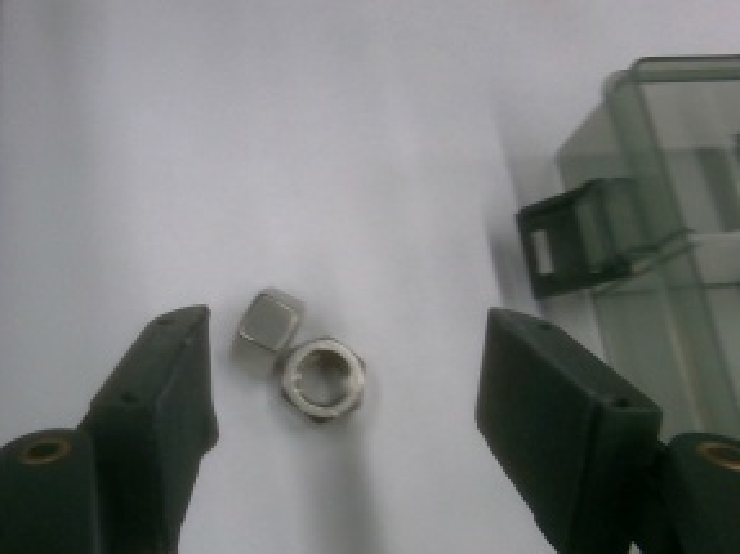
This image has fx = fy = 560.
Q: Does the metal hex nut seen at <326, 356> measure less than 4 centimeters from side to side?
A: Yes.
